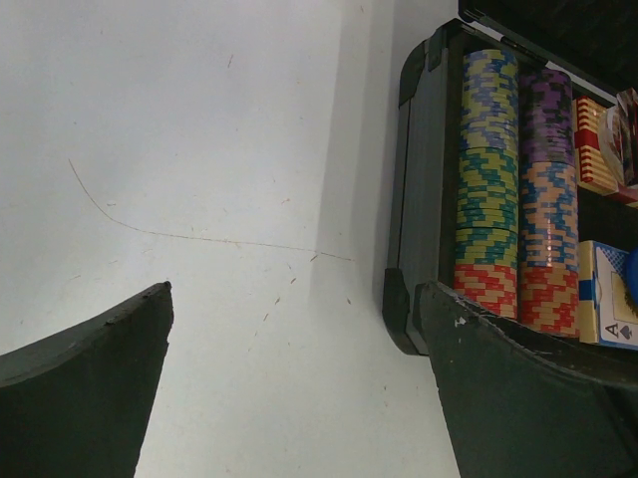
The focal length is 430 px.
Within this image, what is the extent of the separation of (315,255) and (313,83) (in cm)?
11.2

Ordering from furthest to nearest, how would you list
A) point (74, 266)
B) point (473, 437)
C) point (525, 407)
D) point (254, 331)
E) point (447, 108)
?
point (447, 108) > point (254, 331) > point (74, 266) > point (473, 437) > point (525, 407)

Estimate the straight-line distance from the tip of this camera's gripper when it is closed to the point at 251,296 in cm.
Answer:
9.1

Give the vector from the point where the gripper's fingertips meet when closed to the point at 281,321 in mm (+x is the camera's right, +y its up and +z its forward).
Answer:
(-13, -27, 91)

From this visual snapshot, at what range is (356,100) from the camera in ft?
0.951

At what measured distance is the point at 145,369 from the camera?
0.120 metres

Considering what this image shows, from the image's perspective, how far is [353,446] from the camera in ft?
0.811

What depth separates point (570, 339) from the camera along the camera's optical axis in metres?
0.250

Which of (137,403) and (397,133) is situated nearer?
(137,403)

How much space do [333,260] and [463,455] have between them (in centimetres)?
15.8

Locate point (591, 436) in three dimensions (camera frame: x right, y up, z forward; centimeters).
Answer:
(4.0, -2.9, 6.4)

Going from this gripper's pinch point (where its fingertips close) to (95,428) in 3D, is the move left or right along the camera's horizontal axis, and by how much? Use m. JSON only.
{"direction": "left", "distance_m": 0.040}

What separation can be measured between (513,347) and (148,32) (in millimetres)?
238

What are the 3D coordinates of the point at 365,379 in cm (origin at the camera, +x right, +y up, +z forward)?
(2.7, -8.4, 25.8)

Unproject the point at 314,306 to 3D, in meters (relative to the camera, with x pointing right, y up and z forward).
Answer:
(-0.003, -0.039, 0.251)

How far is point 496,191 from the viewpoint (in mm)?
242

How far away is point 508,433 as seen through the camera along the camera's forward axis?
3.48 inches

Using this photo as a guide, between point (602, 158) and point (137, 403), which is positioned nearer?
point (137, 403)

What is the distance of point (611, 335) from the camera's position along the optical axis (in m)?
0.273

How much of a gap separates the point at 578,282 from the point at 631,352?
0.065m

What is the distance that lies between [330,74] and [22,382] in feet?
0.851

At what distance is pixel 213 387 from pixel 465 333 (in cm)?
14.9

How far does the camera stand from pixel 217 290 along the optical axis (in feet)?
0.741

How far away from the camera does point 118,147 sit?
0.214m

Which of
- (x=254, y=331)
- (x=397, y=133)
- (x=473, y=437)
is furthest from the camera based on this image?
(x=397, y=133)

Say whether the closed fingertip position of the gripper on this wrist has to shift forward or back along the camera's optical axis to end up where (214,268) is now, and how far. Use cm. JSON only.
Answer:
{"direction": "forward", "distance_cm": 7.9}
